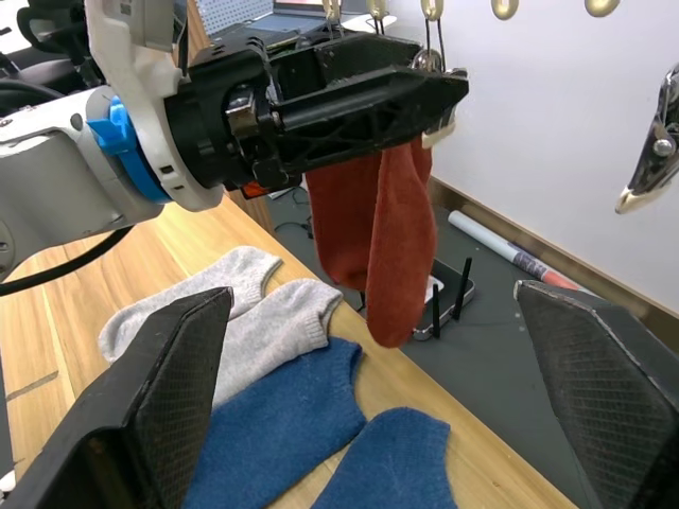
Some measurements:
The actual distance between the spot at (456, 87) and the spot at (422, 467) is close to 0.228 m.
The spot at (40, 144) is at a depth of 0.151 m.
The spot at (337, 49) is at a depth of 0.185 m.
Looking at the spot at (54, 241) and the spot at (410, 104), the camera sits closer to the spot at (410, 104).
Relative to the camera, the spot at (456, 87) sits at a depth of 0.145 m.
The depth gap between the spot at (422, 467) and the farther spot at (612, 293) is 0.758 m.
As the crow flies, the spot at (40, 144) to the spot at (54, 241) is 0.042 m.
